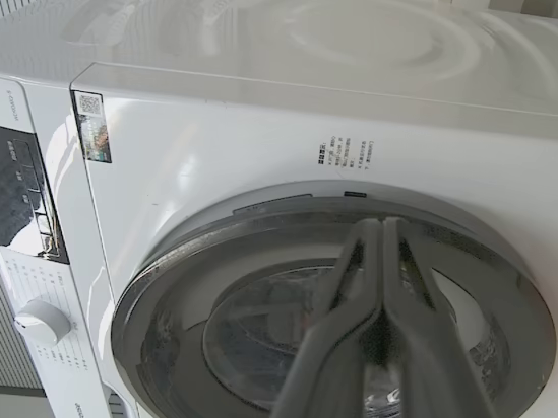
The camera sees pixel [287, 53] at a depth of 53 centimeters.
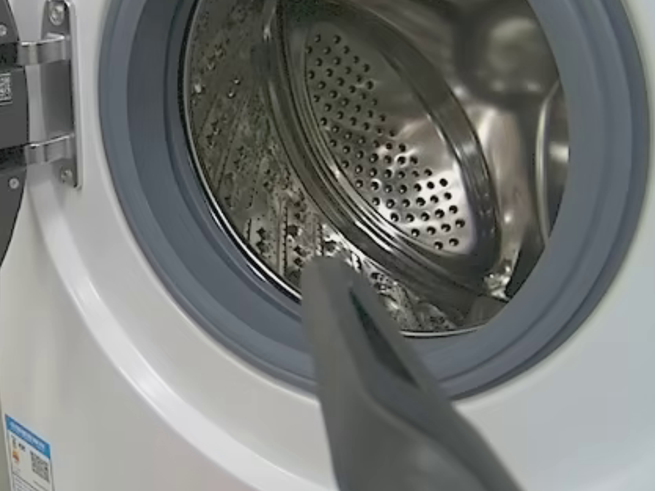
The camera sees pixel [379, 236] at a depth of 85 centimeters.
